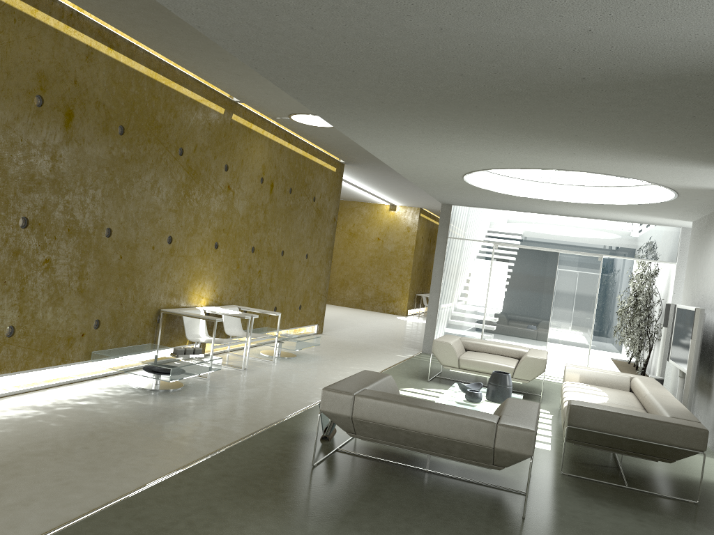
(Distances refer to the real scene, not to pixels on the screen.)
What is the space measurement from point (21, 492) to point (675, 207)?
25.3ft

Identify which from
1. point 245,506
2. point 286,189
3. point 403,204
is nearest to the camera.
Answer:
point 245,506

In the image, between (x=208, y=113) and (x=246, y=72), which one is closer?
(x=246, y=72)

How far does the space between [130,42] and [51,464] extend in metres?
3.99

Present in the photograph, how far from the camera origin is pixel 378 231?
61.9ft

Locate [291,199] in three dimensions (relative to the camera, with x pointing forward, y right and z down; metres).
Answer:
(9.87, -1.04, -1.09)

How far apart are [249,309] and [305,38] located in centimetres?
537

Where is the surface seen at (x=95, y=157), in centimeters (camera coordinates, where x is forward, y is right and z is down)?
(572, -241, -102)

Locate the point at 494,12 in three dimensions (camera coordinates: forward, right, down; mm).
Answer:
(2814, 627, -1160)

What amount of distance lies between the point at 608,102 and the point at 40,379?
200 inches

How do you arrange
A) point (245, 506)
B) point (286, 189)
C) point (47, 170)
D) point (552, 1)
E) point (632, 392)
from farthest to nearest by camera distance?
1. point (286, 189)
2. point (632, 392)
3. point (47, 170)
4. point (245, 506)
5. point (552, 1)

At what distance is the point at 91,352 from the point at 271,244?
381 cm

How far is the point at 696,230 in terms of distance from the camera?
8717 millimetres

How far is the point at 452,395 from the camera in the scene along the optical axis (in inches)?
260

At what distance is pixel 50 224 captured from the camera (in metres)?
5.32

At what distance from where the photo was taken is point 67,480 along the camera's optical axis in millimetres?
3623

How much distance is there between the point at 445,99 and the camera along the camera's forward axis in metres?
4.33

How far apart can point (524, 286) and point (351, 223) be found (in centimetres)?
927

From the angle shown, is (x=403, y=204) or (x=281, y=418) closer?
(x=281, y=418)

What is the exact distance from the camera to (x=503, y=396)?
21.2 ft

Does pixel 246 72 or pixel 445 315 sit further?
pixel 445 315

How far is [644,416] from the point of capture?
15.9ft

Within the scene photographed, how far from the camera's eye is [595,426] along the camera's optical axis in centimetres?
493
